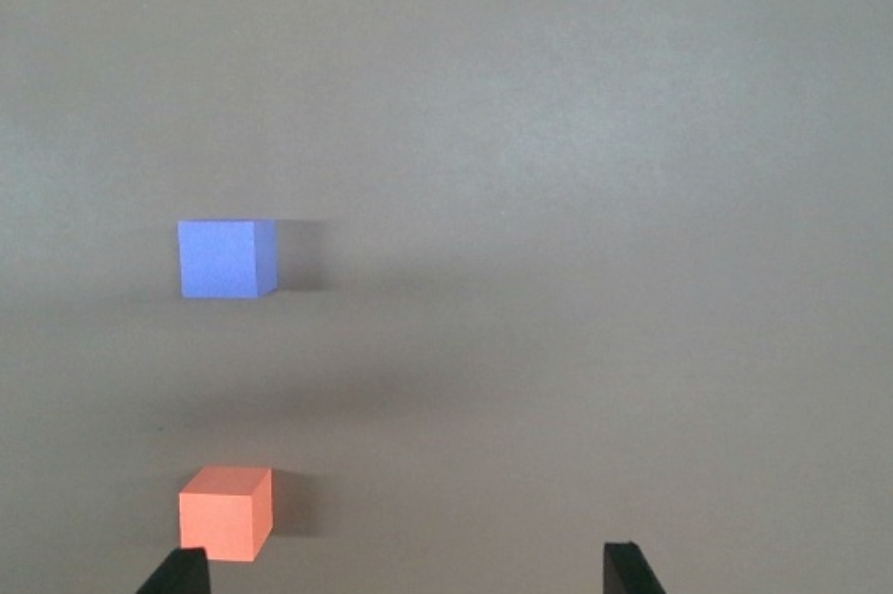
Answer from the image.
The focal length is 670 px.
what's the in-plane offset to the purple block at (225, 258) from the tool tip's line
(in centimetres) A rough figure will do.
Left by 16 cm; up by 6 cm
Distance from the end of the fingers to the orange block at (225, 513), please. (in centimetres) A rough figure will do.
45 cm
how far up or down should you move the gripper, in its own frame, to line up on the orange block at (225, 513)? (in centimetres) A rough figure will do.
Down by 15 cm
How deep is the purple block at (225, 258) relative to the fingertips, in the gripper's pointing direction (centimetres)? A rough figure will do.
37 cm
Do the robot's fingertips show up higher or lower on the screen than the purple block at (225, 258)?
Lower
